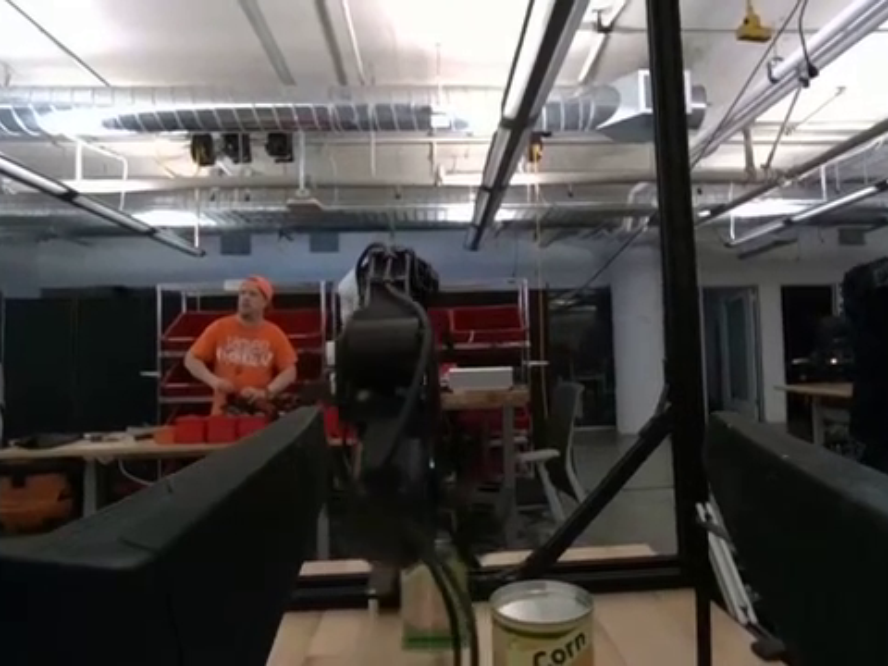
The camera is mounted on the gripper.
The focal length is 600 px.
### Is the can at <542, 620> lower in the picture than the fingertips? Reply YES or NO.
YES

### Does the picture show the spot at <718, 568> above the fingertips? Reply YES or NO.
NO

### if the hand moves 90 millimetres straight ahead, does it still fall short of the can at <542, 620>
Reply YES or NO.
YES

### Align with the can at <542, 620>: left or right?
right

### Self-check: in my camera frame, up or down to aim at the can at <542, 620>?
down

